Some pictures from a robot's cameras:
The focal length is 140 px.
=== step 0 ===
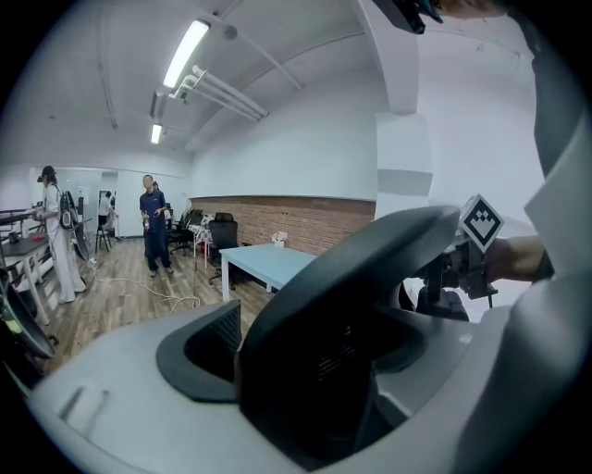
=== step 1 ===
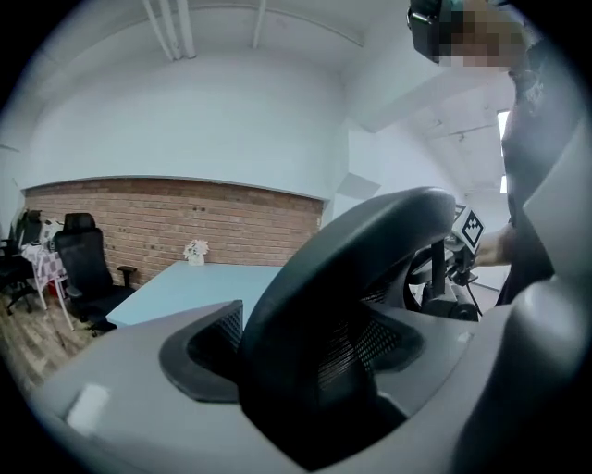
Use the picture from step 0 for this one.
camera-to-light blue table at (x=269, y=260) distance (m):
1.29
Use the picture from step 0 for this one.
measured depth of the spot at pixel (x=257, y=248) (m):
1.67
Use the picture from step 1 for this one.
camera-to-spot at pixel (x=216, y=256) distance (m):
1.10
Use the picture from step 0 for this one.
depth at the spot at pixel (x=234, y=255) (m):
1.27
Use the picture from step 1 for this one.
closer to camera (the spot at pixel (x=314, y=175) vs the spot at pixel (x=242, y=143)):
spot at pixel (x=242, y=143)
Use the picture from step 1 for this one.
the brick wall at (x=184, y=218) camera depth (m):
0.98
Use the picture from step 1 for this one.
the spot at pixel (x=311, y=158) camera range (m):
1.12
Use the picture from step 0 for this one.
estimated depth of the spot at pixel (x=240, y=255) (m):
1.30
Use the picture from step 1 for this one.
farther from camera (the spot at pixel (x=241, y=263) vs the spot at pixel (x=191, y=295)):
spot at pixel (x=241, y=263)
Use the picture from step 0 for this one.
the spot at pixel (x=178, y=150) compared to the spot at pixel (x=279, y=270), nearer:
spot at pixel (x=279, y=270)
